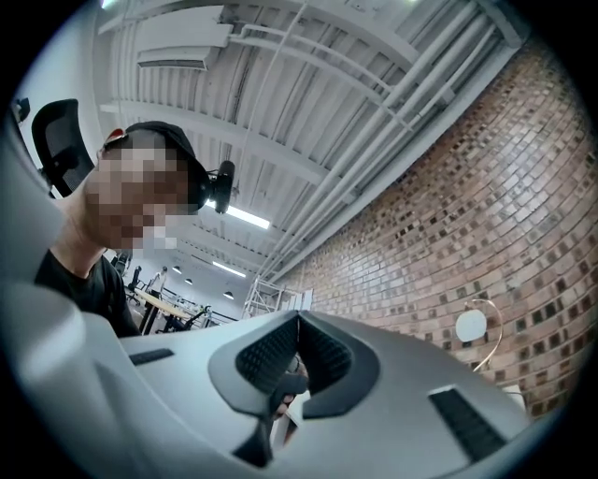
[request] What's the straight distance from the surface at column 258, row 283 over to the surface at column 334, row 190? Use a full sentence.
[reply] The Euclidean distance from the surface at column 258, row 283 to the surface at column 334, row 190 measures 8 feet.
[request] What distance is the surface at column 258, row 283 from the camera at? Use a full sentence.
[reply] The scene depth at the surface at column 258, row 283 is 10 feet.
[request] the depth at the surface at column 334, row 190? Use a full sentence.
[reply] The picture puts the surface at column 334, row 190 at a depth of 5 feet.
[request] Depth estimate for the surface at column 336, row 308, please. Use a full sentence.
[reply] From where the picture was taken, the surface at column 336, row 308 is about 4 feet away.
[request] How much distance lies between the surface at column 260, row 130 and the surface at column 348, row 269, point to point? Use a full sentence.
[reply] The surface at column 260, row 130 and the surface at column 348, row 269 sit about 7 feet from each other.
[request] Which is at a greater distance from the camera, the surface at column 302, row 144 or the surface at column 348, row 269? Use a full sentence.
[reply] In this photo, of the surface at column 302, row 144 and the surface at column 348, row 269, the more distant one is the surface at column 302, row 144.
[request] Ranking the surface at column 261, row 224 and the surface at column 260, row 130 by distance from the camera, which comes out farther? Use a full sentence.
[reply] In this photo, of the surface at column 261, row 224 and the surface at column 260, row 130, the more distant one is the surface at column 261, row 224.
